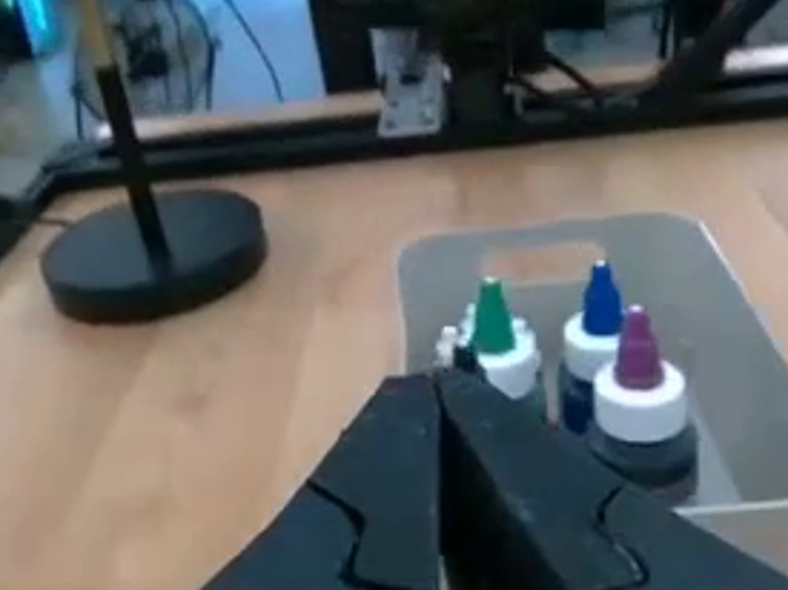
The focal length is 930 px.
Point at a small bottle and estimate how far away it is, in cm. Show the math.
Position in the image: (646, 436)
Edge pixels: (594, 405), (689, 405)
Apparent span = 689 - 594 = 95 px
Real span ≈ 2.8 cm
Depth = focal length × real span / apparent span = 930 × 2.8 / 95 = 27.4 cm
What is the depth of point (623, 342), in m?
0.289
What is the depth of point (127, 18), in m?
3.414
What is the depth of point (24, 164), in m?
3.424
